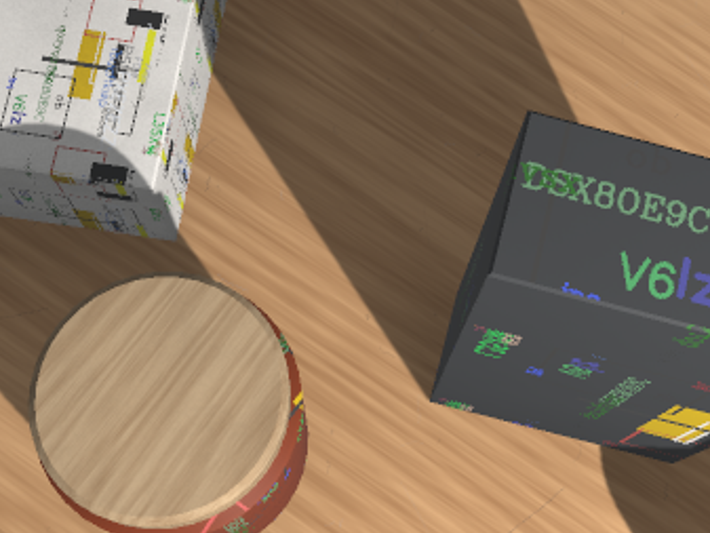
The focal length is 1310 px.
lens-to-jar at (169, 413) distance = 0.34 metres
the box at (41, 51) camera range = 0.41 metres
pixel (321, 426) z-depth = 0.45 metres
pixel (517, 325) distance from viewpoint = 0.31 metres
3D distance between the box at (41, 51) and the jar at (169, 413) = 0.14 metres
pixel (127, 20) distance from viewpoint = 0.42 metres
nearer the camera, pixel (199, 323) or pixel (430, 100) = pixel (199, 323)
